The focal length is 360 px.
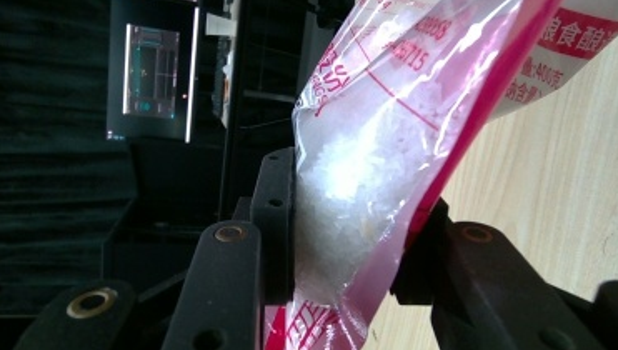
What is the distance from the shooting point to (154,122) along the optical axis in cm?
169.7

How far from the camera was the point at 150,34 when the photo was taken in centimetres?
162.2

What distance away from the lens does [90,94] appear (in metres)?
2.00

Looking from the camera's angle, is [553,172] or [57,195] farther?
[57,195]

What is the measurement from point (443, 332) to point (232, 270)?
0.04 metres

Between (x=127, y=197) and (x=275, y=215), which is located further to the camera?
(x=127, y=197)

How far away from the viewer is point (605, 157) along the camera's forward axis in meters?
0.19

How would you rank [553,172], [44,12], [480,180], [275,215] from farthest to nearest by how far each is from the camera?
[44,12] → [480,180] → [553,172] → [275,215]

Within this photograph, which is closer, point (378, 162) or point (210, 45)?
point (378, 162)

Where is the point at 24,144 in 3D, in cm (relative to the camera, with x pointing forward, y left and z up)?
(198.5, 156.5, 16.9)

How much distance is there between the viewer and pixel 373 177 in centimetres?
7.9

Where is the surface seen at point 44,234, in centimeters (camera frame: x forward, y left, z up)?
(208.9, 153.8, -34.5)

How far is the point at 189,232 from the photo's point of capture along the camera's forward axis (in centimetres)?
184.5

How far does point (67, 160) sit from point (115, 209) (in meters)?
0.37

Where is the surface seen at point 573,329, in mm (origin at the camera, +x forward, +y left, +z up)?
(50, -38, -22)

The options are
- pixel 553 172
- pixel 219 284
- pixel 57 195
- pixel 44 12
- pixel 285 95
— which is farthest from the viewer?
pixel 57 195

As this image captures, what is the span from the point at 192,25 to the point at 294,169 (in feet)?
5.80

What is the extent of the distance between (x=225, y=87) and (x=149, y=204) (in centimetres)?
92.6

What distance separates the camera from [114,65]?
1619 mm

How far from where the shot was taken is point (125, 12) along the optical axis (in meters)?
1.59

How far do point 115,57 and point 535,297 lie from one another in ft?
6.15

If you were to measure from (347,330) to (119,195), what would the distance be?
7.686 ft

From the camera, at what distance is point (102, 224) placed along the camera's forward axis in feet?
7.04
